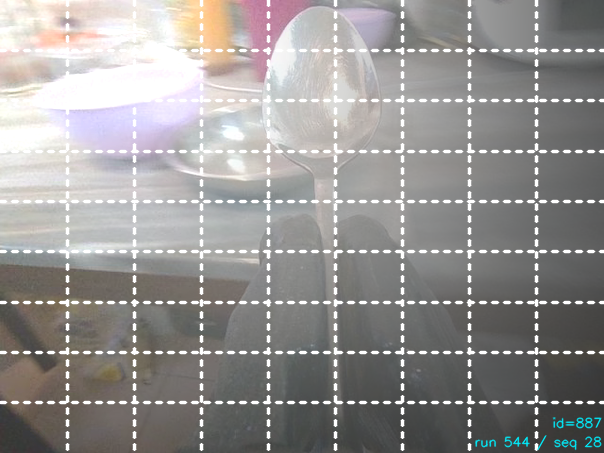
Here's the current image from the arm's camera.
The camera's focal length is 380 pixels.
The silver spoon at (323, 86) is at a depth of 4.9 inches.
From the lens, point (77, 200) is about 12.6 inches away.
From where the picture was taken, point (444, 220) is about 9.9 inches away.
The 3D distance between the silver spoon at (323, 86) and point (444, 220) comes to 6.3 inches.
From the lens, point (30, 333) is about 37.1 inches away.
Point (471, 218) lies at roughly 9.9 inches from the camera.
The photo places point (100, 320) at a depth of 34.6 inches.
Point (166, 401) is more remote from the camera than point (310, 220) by 32.8 inches.
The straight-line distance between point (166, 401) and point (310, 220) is 39.4 inches.
